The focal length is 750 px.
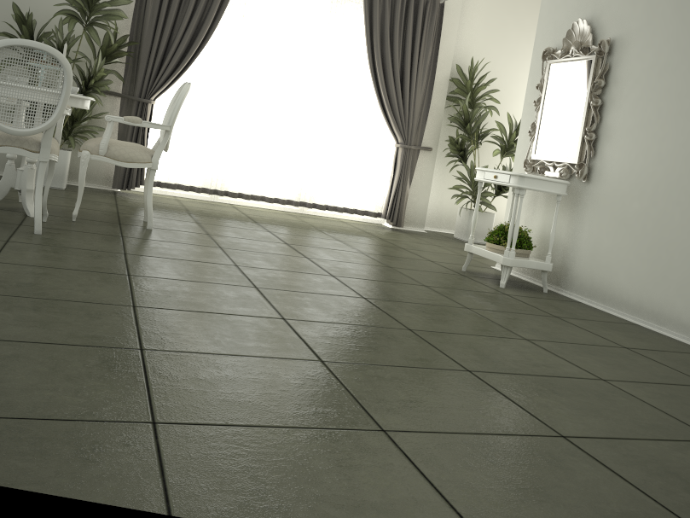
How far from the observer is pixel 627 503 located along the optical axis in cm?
190

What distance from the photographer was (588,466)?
210 cm

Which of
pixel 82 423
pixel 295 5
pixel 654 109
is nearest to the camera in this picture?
pixel 82 423

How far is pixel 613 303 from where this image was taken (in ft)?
16.0

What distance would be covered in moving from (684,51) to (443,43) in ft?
13.8

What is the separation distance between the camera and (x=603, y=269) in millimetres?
5008

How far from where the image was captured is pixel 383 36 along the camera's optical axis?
7.90 meters

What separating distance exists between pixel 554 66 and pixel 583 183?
1.02m

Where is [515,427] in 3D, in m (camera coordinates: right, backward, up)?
(0.52, -2.32, -0.51)

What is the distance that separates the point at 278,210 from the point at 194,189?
1026 millimetres

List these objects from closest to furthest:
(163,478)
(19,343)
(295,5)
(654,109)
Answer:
(163,478) → (19,343) → (654,109) → (295,5)

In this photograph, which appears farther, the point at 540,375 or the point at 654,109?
the point at 654,109

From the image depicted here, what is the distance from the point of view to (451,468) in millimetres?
1939

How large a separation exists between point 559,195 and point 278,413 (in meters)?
3.65

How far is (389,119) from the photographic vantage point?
805 cm

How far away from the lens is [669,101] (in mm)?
4535

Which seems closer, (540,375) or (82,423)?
(82,423)

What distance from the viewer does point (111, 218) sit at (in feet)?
18.1

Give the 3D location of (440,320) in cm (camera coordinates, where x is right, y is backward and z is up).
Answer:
(47, -376, -30)

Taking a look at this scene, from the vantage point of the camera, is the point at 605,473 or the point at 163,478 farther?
the point at 605,473

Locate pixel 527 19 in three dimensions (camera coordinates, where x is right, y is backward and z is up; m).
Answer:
(2.25, -8.95, 2.94)

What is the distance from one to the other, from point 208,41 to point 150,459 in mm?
6282

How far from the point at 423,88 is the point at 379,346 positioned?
558cm
